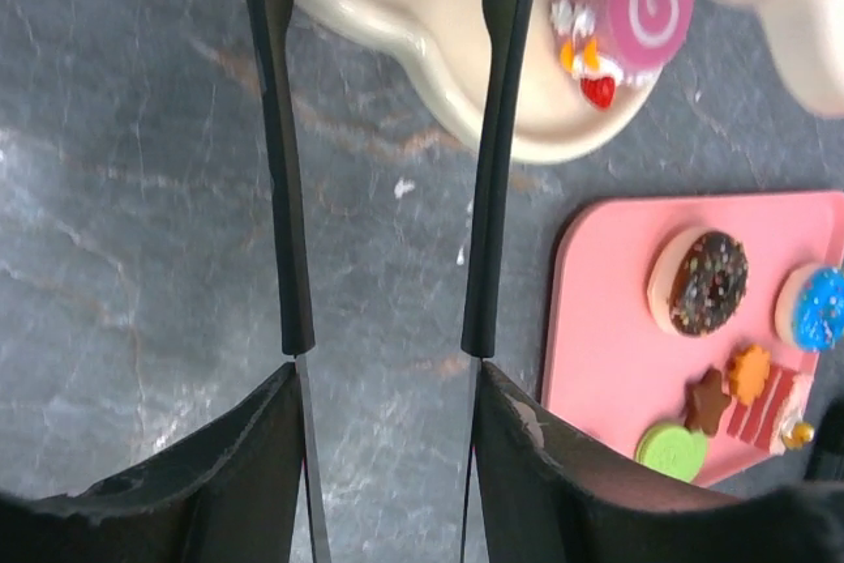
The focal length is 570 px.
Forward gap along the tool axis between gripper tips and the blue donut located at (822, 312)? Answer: Roughly 175 millimetres ahead of the tips.
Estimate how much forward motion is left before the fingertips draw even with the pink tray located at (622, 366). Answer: Around 114 millimetres to go.
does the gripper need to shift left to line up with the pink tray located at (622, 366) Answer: no
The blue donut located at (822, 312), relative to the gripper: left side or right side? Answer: Right, no doubt.
